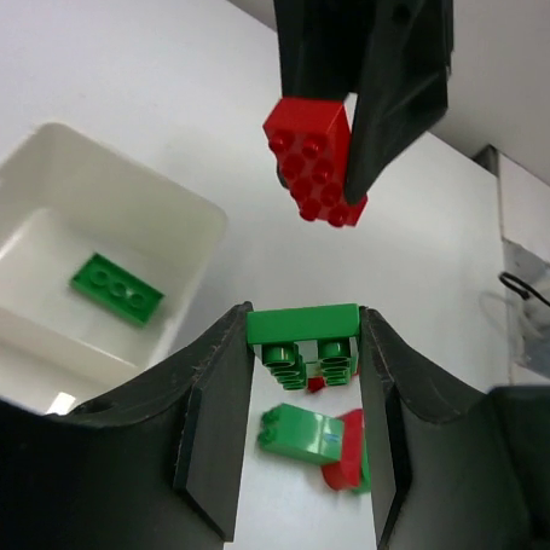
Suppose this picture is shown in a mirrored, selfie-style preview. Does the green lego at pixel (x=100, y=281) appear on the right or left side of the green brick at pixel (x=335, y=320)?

right

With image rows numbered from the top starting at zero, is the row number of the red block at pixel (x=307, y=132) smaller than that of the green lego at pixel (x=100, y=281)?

yes

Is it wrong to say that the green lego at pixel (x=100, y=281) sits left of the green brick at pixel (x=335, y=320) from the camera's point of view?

no

